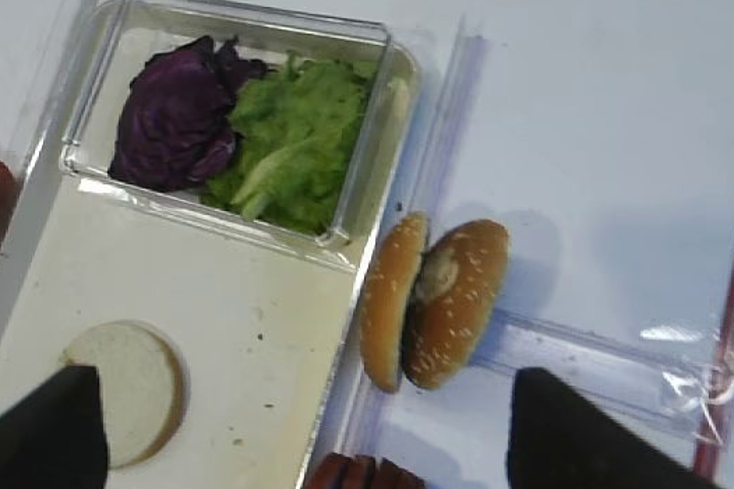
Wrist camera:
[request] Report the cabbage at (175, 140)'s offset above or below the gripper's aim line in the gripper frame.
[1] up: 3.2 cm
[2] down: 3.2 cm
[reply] [2]
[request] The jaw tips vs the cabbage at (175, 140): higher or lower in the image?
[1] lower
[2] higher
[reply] [1]
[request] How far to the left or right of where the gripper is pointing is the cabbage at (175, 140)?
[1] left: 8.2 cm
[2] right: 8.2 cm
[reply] [1]
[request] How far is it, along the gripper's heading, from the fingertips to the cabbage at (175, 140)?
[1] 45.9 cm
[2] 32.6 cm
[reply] [2]
